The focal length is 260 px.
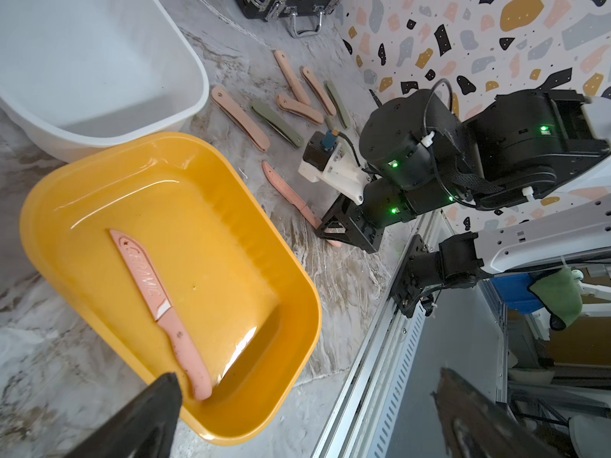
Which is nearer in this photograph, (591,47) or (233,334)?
(233,334)

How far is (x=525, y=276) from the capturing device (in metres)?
0.82

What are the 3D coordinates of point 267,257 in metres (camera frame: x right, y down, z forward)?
(-0.044, 0.032, 0.299)

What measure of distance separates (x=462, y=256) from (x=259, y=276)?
1.247ft

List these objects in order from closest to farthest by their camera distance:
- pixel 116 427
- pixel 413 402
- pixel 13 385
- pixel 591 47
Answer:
pixel 116 427 < pixel 13 385 < pixel 413 402 < pixel 591 47

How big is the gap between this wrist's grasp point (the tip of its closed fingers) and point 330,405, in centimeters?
29.9

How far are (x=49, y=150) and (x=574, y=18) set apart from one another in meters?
0.80

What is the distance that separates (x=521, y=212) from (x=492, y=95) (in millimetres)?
293

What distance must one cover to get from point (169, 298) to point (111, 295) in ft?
0.15

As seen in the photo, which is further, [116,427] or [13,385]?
[13,385]

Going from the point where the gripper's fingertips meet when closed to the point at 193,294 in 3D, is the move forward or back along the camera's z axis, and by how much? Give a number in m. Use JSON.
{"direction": "forward", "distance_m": 0.168}

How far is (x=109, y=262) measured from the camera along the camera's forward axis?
0.23m

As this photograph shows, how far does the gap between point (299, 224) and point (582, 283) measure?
47.03 inches

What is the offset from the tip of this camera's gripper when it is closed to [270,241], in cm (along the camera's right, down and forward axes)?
(-4.0, -4.0, 19.1)

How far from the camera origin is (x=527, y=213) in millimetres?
660

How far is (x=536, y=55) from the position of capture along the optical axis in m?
0.52

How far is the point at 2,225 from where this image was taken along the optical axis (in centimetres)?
19.6

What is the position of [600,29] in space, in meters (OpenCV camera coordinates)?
(0.526, -0.334, 0.468)

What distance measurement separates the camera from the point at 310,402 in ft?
1.05

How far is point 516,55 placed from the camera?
53.4 centimetres

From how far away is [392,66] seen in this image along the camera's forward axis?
0.66 meters

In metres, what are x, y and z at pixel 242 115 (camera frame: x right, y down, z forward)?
(-0.088, -0.146, 0.365)

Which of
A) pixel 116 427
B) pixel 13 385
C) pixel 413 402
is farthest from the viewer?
pixel 413 402

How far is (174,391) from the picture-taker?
89mm

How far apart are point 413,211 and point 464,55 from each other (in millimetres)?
498

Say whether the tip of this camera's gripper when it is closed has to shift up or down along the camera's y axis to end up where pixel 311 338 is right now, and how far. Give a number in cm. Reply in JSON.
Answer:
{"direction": "down", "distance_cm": 5.7}

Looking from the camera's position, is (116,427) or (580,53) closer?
(116,427)
